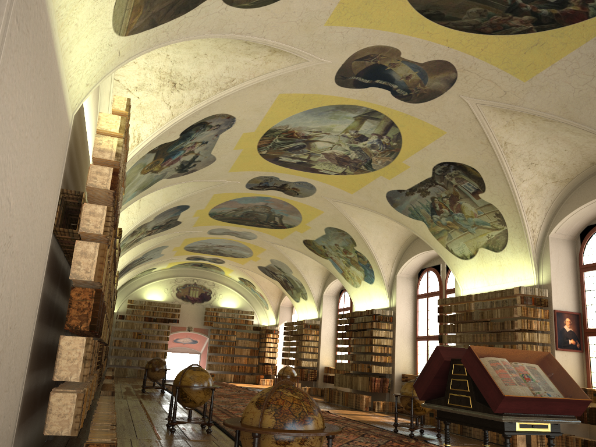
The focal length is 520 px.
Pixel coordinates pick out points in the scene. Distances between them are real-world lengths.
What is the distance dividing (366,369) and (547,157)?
1107cm

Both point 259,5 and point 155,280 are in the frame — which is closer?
point 259,5

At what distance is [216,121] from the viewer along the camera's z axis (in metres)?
11.6

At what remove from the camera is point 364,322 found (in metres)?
21.2

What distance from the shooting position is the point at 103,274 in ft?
20.9

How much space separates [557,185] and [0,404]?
12.7 metres

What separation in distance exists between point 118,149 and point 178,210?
12.9 m

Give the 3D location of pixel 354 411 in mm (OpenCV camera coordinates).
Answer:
(2049, 6491, 18823)

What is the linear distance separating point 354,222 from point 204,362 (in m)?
20.6

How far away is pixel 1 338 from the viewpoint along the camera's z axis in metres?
3.87

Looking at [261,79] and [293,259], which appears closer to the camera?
[261,79]

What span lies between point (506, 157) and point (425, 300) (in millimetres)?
8980

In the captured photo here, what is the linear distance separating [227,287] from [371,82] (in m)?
27.2

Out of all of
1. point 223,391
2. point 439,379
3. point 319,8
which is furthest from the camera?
point 223,391

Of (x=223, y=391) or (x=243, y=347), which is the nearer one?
(x=223, y=391)

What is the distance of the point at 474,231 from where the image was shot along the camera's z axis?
591 inches

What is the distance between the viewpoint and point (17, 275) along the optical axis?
4.12 m

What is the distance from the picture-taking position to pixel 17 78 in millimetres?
3227

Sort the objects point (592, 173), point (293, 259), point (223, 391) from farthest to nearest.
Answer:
point (293, 259), point (223, 391), point (592, 173)

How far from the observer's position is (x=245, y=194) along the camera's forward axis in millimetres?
18881

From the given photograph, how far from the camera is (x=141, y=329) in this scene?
33216 millimetres

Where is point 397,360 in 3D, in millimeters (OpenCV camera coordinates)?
(3871, 4916, 20014)

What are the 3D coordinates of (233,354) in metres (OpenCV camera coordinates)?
(-4.34, 8.12, 34.83)
